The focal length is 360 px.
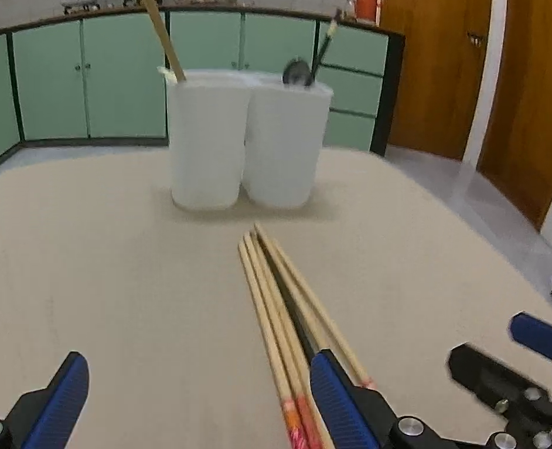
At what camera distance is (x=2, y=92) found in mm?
1472

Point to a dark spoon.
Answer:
[298, 72]

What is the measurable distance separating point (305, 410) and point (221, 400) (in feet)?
0.150

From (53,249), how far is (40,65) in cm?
192.4

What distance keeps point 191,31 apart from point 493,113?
216.2cm

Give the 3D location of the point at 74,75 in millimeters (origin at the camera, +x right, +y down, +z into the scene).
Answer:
(-1042, -846, 1613)

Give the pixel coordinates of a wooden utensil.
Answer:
(162,30)

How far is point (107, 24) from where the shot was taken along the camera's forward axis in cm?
149.8

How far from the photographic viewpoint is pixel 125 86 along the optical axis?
1689mm

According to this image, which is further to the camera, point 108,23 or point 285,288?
point 108,23

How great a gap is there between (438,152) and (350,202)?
8.355 feet

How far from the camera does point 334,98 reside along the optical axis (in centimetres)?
180.2

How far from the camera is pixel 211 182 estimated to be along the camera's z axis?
0.329 m

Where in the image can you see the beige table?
[93,282]

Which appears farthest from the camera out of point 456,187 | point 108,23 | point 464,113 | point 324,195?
point 464,113

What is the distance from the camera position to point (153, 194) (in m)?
0.354

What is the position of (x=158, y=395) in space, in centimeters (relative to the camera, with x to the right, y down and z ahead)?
(-6.0, 9.1, 16.9)

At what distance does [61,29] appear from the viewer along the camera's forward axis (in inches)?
57.65

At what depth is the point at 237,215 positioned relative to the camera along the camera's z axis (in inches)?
13.38
